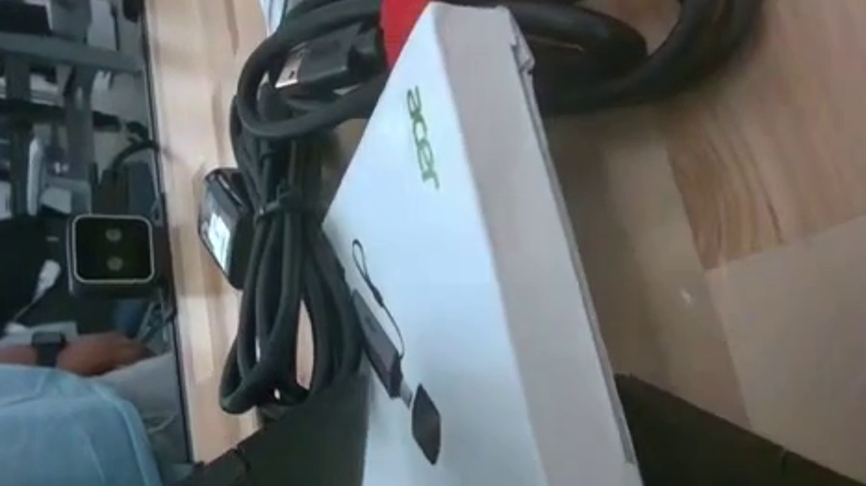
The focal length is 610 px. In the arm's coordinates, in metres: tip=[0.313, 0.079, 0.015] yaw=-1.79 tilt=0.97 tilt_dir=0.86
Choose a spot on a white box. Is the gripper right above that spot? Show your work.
White box: pixel (484, 273)
Going straight down, the gripper lands at: (492, 397)
Gap right in the image ≈ 0.017 m
Gap up in the image ≈ 0.021 m
Image right, in the arm's axes = (cos(yaw), sin(yaw)) = (cos(-1.79), sin(-1.79)) = (-0.217, -0.976)
Image up, in the arm's axes = (-sin(yaw), cos(yaw)) = (0.976, -0.217)
Move = gap right · image right + gap up · image up = 0.017 · (-0.217, -0.976) + 0.021 · (0.976, -0.217) = (0.017, -0.021) m
New position = tip + move = (0.313, 0.079) + (0.017, -0.021) = (0.330, 0.058) m
Length of the move = √(0.017² + (-0.021)²) = 0.027 m
Lined up (within 0.02 m)? 0.027 ≥ 0.02, so no
